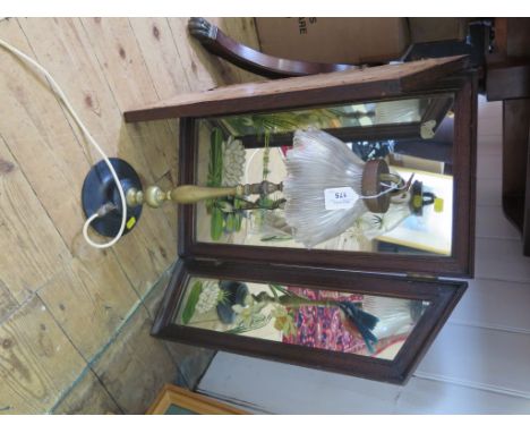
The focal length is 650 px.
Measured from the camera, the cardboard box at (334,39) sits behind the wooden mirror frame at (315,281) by 48 centimetres.
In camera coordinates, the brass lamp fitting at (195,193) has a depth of 124 centimetres.
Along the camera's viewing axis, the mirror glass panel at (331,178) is 114 centimetres out.
